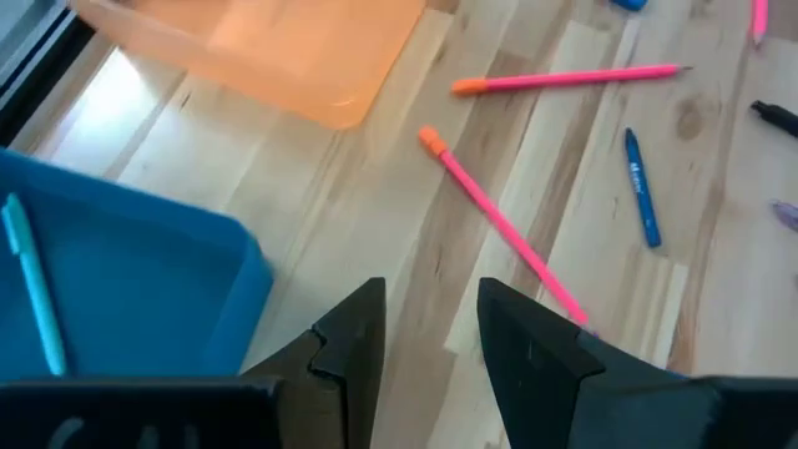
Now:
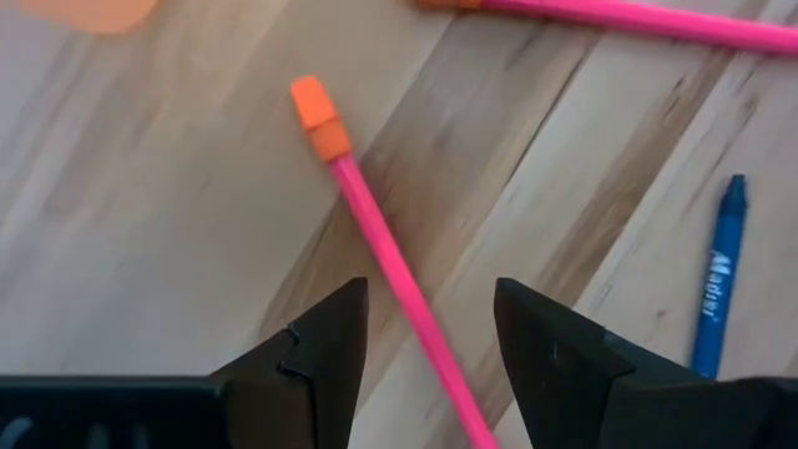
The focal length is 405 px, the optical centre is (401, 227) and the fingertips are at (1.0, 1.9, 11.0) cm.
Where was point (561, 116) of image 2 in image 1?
[534, 122]
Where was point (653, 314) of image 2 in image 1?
[613, 200]
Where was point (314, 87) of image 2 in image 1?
[428, 128]
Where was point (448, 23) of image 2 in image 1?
[474, 99]
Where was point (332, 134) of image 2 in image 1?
[438, 142]
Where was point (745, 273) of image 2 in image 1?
[649, 172]
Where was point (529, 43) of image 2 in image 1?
[510, 100]
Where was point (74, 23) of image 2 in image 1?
[334, 125]
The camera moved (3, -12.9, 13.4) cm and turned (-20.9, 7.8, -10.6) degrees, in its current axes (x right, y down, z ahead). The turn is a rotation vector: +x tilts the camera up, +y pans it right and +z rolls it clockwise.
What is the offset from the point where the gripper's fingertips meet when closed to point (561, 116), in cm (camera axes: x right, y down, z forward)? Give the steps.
Same point in image 1: (534, 122)
Lens distortion: small
Corrected for the turn = (534, 122) rotated by (20.9, -7.8, 10.6) degrees = (526, -24)
Shift in y = -24 - 116 = -140 px
Pixels from centre = -24 - 227 = -251 px
Depth = (focal length * move down - pixels from centre * move ahead) / shift = (405 * (-12.9) - (-251) * 13.4) / (-140) = (-5224.5 - (-3363.4)) / (-140) = -1861.1 / (-140) = 13.3 cm
Right of the camera = (x - centre x) * depth / focal length = (561 - 401) * 13.3 / 405 = 5.3 cm
Down from the camera = (y - centre y) * depth / focal length = (116 - 227) * 13.3 / 405 = -3.6 cm
Offset = (right, down, depth) - fingertips = (5.3, -3.6, 13.3) - (1.0, 1.9, 11.0) = (4.3, -5.5, 2.3) cm
Is that point where the fingertips would close? no
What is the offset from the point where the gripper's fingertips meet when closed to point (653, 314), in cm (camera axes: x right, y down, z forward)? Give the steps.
Same point in image 1: (613, 200)
Lens distortion: small
Corrected for the turn = (613, 200) rotated by (20.9, -7.8, 10.6) degrees = (575, 85)
Shift in y = 85 - 314 = -229 px
Pixels from centre = 85 - 227 = -142 px
Depth = (focal length * move down - pixels from centre * move ahead) / shift = (405 * (-12.9) - (-142) * 13.4) / (-229) = (-5224.5 - (-1902.8)) / (-229) = -3321.7 / (-229) = 14.5 cm
Right of the camera = (x - centre x) * depth / focal length = (653 - 401) * 14.5 / 405 = 9.0 cm
Down from the camera = (y - centre y) * depth / focal length = (314 - 227) * 14.5 / 405 = 3.1 cm
Offset = (right, down, depth) - fingertips = (9.0, 3.1, 14.5) - (1.0, 1.9, 11.0) = (8.0, 1.2, 3.5) cm
Is that point where the fingertips would close? no
